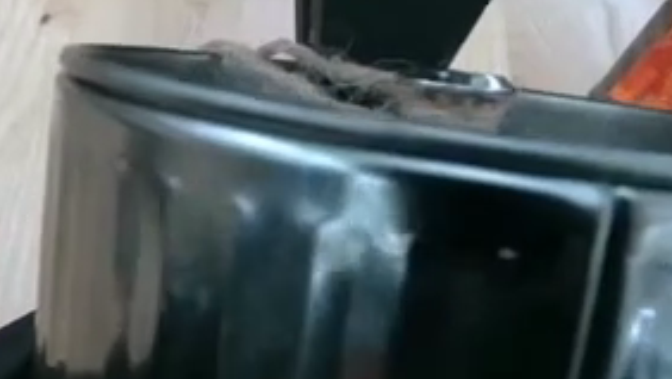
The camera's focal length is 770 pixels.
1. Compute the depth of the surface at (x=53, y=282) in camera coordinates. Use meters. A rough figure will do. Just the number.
0.07
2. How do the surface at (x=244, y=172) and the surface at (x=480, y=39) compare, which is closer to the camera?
surface at (x=244, y=172)
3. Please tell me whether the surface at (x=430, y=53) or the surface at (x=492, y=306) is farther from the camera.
surface at (x=430, y=53)
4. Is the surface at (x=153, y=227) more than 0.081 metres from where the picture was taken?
no
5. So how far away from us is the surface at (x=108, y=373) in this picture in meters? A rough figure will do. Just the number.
0.07
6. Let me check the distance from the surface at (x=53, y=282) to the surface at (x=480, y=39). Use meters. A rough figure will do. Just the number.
0.32
